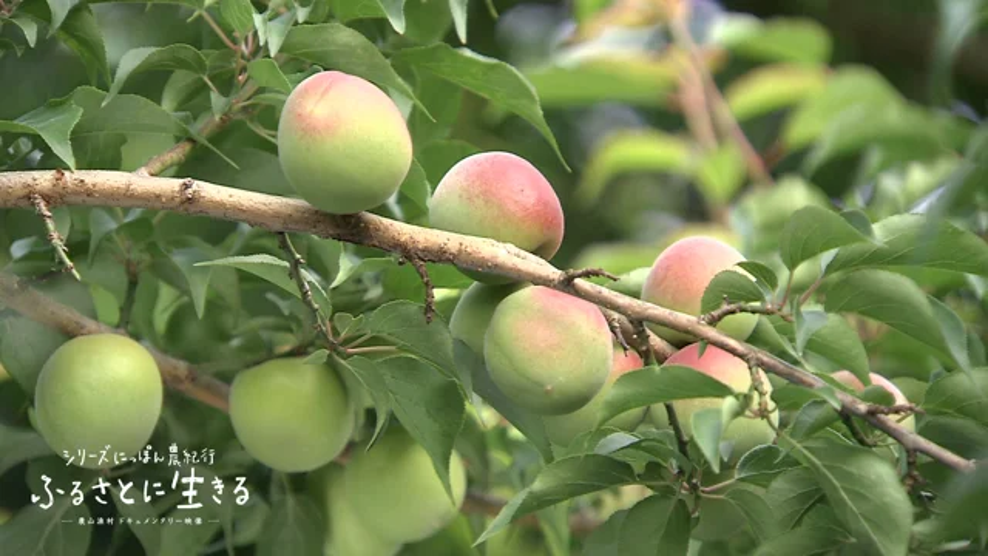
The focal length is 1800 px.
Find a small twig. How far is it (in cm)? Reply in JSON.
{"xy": [306, 289], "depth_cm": 52.7}
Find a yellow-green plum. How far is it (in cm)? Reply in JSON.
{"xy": [343, 142], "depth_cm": 50.1}
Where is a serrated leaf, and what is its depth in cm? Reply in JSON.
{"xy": [483, 82], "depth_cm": 56.6}
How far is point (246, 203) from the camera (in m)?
0.510
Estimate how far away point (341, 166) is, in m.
0.497
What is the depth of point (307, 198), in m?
0.505
